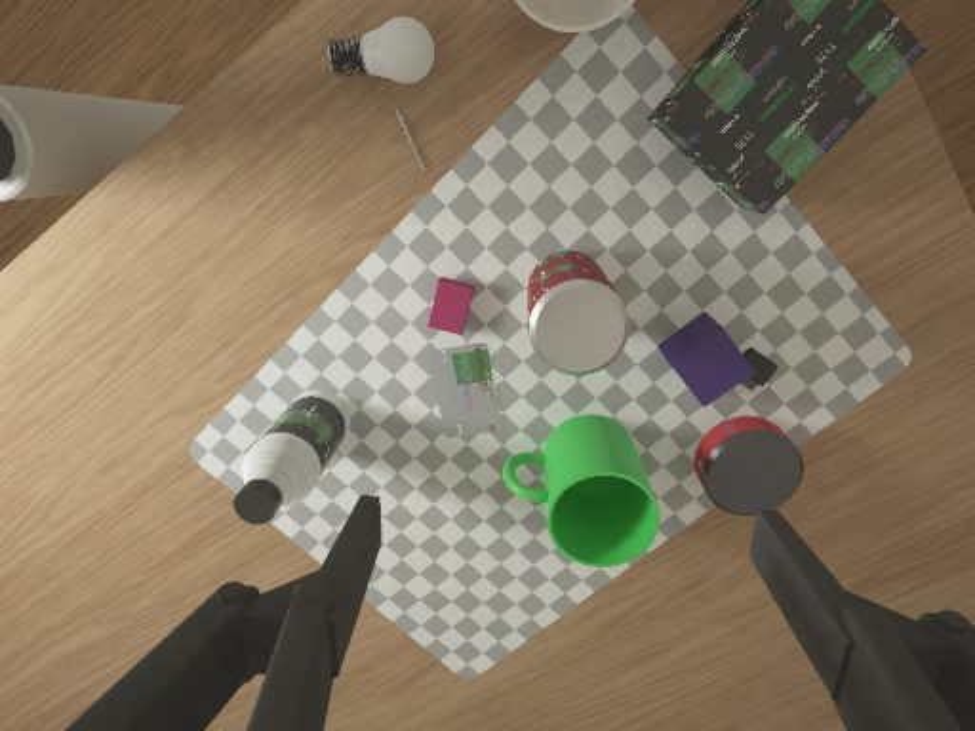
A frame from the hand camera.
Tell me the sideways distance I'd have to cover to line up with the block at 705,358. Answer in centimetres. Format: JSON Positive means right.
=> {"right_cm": 14.0}
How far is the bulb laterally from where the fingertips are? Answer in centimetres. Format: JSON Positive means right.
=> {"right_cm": -10.2}
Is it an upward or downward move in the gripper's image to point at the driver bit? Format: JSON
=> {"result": "up"}
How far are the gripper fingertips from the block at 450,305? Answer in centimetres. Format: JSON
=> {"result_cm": 37.0}
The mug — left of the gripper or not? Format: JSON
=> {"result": false}
